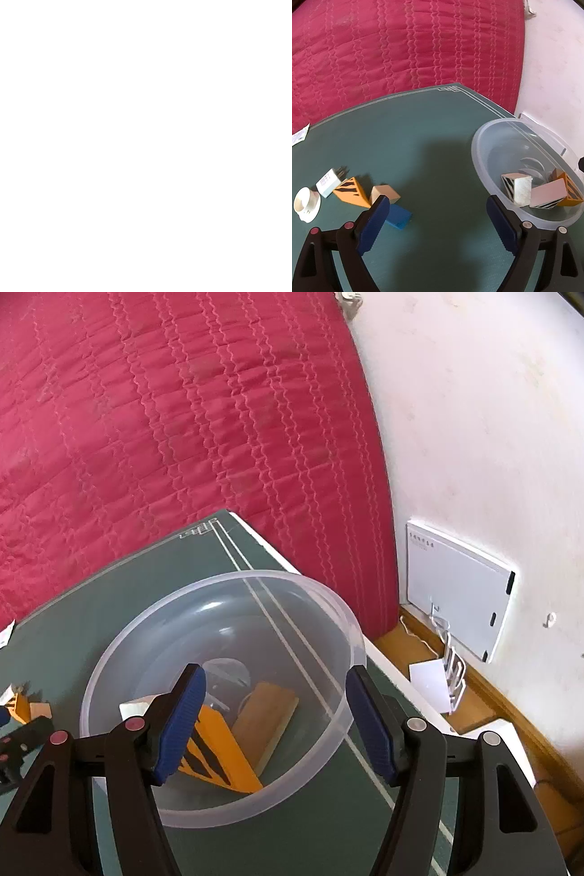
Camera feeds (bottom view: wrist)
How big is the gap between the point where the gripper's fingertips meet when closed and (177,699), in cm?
5.4

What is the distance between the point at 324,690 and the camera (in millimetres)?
179

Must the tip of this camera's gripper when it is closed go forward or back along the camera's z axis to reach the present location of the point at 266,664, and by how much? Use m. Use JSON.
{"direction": "forward", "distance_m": 0.083}

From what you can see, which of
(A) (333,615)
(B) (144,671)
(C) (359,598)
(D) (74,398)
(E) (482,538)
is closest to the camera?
(A) (333,615)

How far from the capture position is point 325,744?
0.379ft

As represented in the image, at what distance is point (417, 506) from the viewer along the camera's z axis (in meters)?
0.75

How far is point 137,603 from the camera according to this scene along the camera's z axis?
0.35 metres

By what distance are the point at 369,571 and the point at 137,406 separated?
822 mm

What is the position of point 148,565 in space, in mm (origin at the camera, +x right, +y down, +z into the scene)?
(-256, -34, 447)

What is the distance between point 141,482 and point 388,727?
0.64m

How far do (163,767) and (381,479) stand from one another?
859mm

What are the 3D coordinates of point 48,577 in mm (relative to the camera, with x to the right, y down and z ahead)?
(-597, -26, 487)

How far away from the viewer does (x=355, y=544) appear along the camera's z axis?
2.703 feet

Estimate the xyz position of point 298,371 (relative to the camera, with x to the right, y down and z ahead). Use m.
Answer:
(0.027, -0.535, 0.546)

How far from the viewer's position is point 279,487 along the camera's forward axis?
660 mm

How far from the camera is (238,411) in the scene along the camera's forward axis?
21.47 inches

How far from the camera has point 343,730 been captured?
4.74 inches

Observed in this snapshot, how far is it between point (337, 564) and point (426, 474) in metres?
0.38

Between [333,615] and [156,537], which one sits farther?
[156,537]

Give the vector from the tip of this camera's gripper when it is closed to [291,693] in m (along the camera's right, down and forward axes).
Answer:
(0.007, 0.025, 0.036)

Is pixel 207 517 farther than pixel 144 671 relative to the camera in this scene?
Yes

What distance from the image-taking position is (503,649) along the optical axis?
59.9 centimetres

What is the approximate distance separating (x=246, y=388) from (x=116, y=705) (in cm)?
65.8

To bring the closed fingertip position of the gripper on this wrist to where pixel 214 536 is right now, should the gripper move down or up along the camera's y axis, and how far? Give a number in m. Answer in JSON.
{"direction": "up", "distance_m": 0.128}

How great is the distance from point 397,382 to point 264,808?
84.6 centimetres

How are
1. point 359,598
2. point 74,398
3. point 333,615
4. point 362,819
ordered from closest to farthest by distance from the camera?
point 362,819 → point 333,615 → point 74,398 → point 359,598
